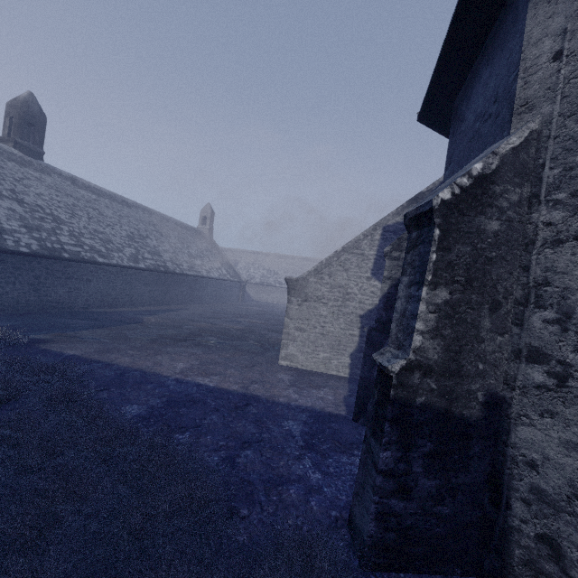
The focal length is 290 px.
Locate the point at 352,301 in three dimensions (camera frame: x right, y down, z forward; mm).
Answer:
(2312, 443, 10492)

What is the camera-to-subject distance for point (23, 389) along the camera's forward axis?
571 cm

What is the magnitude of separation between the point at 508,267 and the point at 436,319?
1001 millimetres

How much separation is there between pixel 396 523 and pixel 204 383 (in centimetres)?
594

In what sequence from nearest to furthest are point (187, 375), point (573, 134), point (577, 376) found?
point (577, 376), point (573, 134), point (187, 375)

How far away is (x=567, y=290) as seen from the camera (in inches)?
113

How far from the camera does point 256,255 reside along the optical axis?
182ft

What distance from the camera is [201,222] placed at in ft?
133

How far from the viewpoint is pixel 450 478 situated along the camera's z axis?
319 cm

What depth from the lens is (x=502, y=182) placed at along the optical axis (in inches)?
125

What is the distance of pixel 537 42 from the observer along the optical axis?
3303 millimetres

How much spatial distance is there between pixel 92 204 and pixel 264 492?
24336mm

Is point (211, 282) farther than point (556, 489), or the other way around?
point (211, 282)

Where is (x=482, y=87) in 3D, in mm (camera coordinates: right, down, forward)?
(3082, -3211, 4598)

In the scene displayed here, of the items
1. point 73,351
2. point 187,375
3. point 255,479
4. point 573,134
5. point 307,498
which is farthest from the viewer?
point 73,351

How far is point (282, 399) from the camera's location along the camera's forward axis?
755cm

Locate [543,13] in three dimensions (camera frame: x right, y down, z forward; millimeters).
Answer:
(2895, -3142, 3291)

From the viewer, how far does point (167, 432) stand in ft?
17.4

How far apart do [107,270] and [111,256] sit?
3.48 feet

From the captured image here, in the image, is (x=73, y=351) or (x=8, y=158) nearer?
(x=73, y=351)

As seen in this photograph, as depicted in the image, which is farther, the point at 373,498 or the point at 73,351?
the point at 73,351

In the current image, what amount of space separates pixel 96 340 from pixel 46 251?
729cm

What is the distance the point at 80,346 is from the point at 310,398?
791cm
